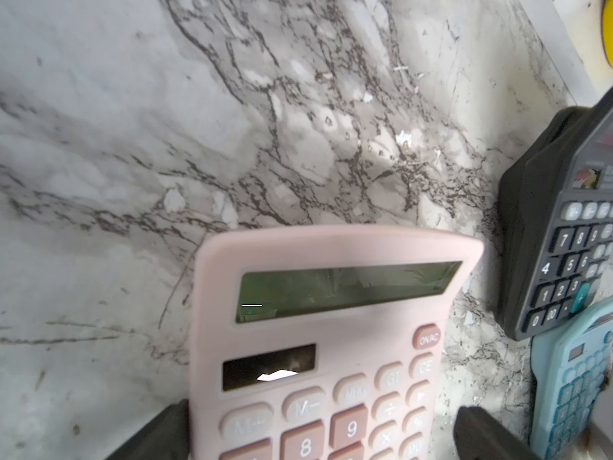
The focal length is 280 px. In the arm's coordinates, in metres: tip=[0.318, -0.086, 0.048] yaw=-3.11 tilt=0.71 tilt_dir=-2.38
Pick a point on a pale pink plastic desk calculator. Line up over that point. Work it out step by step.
Pale pink plastic desk calculator: pixel (321, 342)
Going straight down, the gripper lands at: (313, 410)
Gap right in the image ~ 0.001 m
Gap up in the image ~ 0.024 m
Image right, in the arm's axes = (cos(yaw), sin(yaw)) = (cos(-3.11), sin(-3.11)) = (-1.000, -0.032)
Image up, in the arm's axes = (-sin(yaw), cos(yaw)) = (0.032, -1.000)
Move = gap right * image right + gap up * image up = 0.001 * (-1.000, -0.032) + 0.024 * (0.032, -1.000) = (0.000, -0.024) m
Target = tip + move = (0.318, -0.086) + (0.000, -0.024) = (0.318, -0.110) m
Length of the move = sqrt(0.000**2 + (-0.024)**2) = 0.024 m
Lined up before the move (within 0.02 m)? 0.024 >= 0.02, so no
